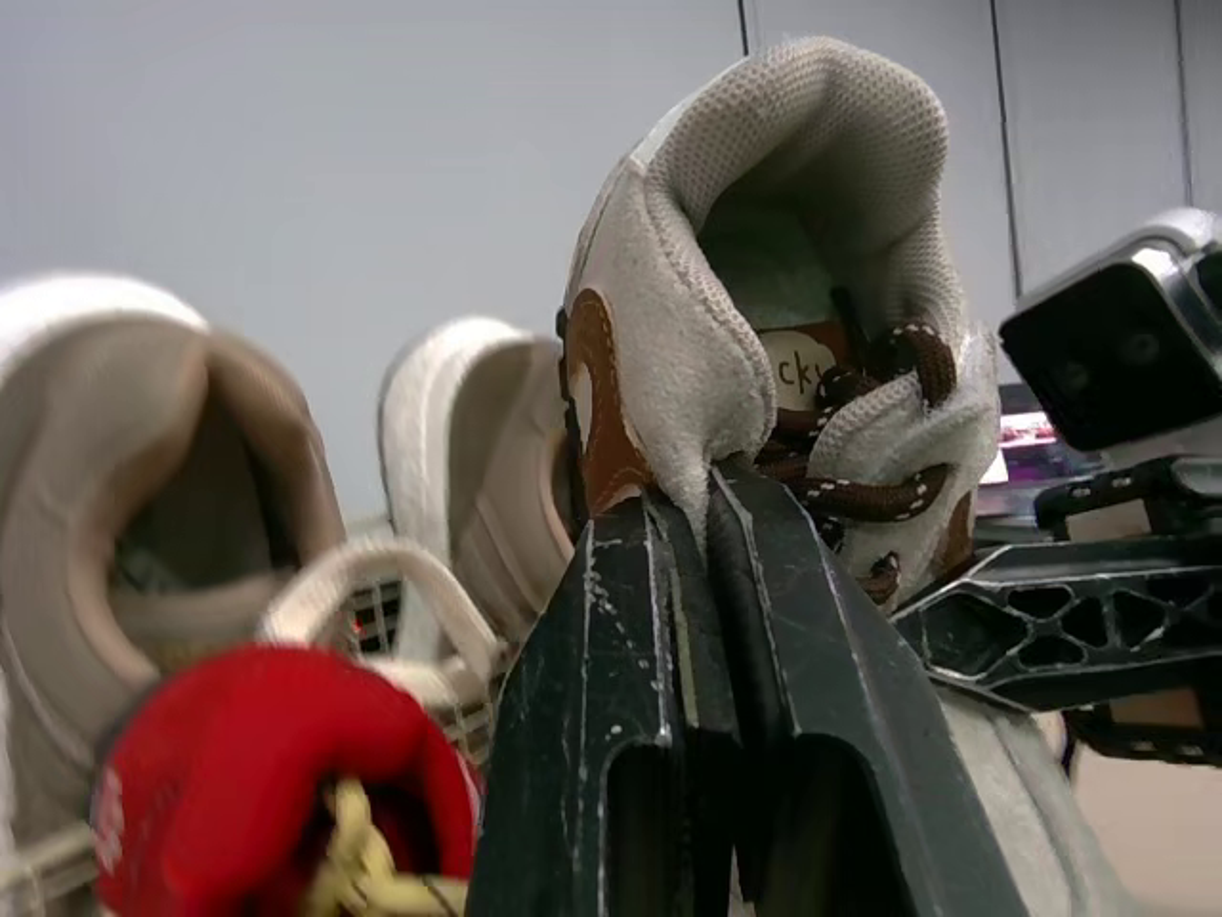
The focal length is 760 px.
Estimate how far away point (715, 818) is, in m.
0.061
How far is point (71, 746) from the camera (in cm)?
15.9
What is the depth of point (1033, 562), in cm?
12.3
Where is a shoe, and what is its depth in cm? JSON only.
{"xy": [277, 784], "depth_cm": 12.9}
